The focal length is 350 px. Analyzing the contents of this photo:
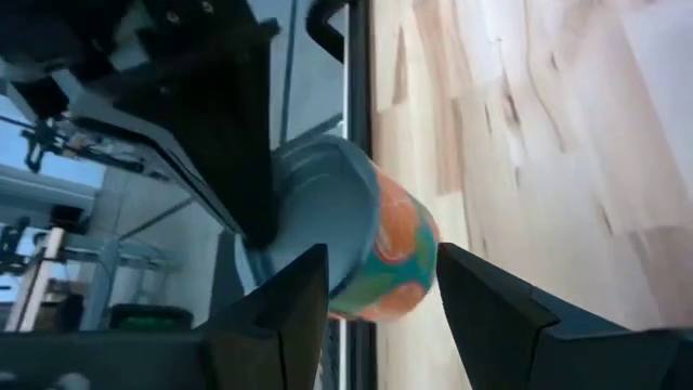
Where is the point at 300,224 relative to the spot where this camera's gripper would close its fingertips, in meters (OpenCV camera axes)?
(-0.029, -0.009, 0.027)

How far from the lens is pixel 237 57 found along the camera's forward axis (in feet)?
0.385

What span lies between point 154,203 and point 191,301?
1.689 m

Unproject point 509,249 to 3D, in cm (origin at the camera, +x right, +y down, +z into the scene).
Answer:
(11.6, 3.7, 25.3)

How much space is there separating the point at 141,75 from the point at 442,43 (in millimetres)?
318

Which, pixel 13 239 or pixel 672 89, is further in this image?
pixel 13 239

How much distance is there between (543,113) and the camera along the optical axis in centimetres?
26.4

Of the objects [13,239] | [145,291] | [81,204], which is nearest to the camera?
[13,239]

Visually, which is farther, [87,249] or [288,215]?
[87,249]

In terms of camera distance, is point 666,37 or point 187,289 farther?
point 187,289

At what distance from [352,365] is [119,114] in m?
0.269

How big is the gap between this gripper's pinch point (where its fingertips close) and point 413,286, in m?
0.025

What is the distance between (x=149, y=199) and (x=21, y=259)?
1.643m

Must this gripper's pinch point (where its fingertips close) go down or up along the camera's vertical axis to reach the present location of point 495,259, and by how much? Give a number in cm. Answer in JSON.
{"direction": "down", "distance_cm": 2.6}

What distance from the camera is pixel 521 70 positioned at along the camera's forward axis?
0.936 feet

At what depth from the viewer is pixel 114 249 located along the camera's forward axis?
246.4 centimetres

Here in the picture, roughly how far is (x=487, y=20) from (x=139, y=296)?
141.91 inches

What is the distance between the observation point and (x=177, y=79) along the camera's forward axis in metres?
0.110

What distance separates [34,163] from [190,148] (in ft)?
13.530

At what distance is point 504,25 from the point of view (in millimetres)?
309

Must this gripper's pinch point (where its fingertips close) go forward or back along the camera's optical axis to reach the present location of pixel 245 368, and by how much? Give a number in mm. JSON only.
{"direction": "back", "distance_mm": 66}

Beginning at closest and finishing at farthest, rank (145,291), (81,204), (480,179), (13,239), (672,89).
(672,89), (480,179), (13,239), (145,291), (81,204)

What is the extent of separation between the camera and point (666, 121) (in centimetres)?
21.0

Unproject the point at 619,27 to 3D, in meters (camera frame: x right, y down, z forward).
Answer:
(0.189, -0.120, 0.243)

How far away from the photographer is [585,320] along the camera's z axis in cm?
6.1

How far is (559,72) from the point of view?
0.264m

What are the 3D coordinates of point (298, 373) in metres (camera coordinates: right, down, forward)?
(-0.010, 0.035, 0.069)
